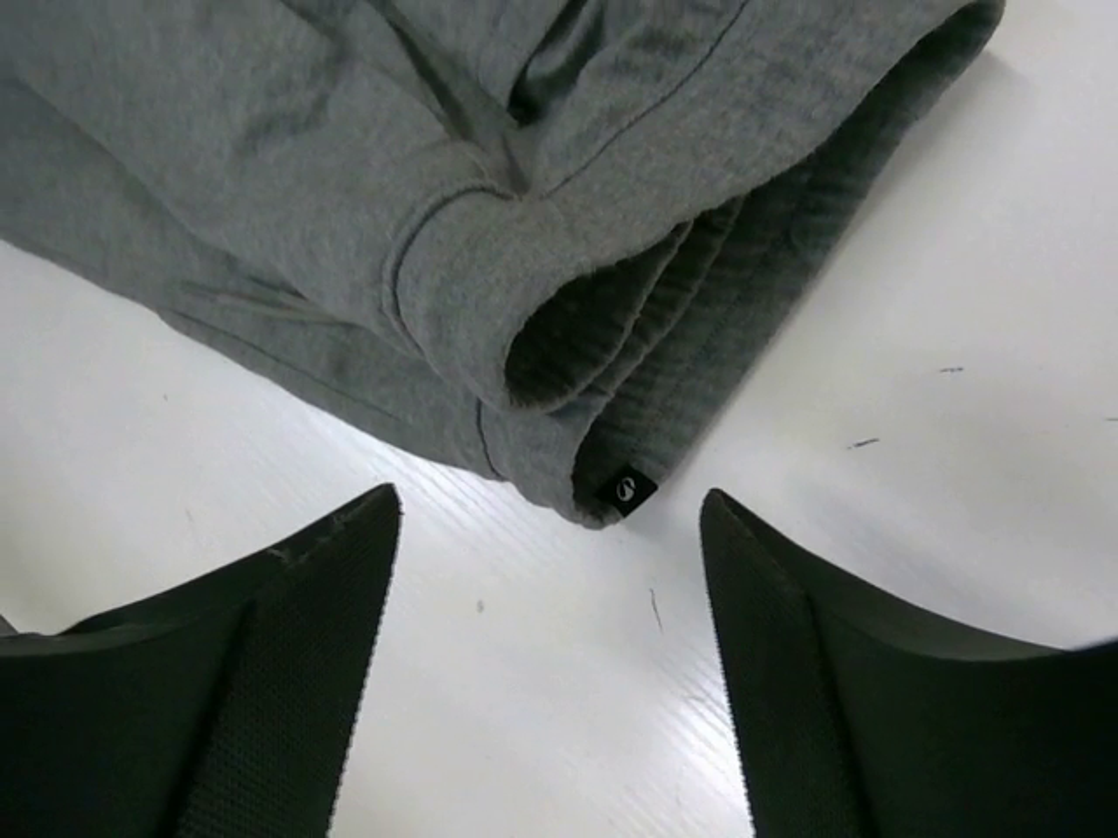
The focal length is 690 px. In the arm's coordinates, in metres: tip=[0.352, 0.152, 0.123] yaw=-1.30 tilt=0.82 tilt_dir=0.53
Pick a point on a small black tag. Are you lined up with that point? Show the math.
Small black tag: pixel (617, 494)
Going straight down, the gripper lands at: (634, 443)
Error right in the picture: about -0.005 m
Error up in the picture: about -0.018 m
Picture right, in the arm's axes = (cos(yaw), sin(yaw)) = (cos(-1.30), sin(-1.30)) = (0.267, -0.964)
Picture up, in the arm's axes = (-sin(yaw), cos(yaw)) = (0.964, 0.267)
Move = error right * picture right + error up * picture up = -0.005 * (0.267, -0.964) + (-0.018) * (0.964, 0.267) = (-0.019, 0.000) m
New position = tip + move = (0.352, 0.152) + (-0.019, 0.000) = (0.333, 0.152) m
Length of the move = sqrt((-0.019)^2 + 0.000^2) = 0.019 m
Lined up (within 0.02 m)? 0.019 < 0.02, so yes
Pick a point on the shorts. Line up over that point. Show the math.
Shorts: pixel (262, 157)
Going straight down, the gripper lands at: (634, 443)
Error right in the picture: about -0.132 m
Error up in the picture: about 0.102 m
Picture right, in the arm's axes = (cos(yaw), sin(yaw)) = (cos(-1.30), sin(-1.30)) = (0.267, -0.964)
Picture up, in the arm's axes = (-sin(yaw), cos(yaw)) = (0.964, 0.267)
Move = error right * picture right + error up * picture up = -0.132 * (0.267, -0.964) + 0.102 * (0.964, 0.267) = (0.063, 0.154) m
New position = tip + move = (0.352, 0.152) + (0.063, 0.154) = (0.415, 0.306) m
Length of the move = sqrt(0.063^2 + 0.154^2) = 0.166 m
Lined up to begin with (within 0.02 m)? 0.166 >= 0.02, so no
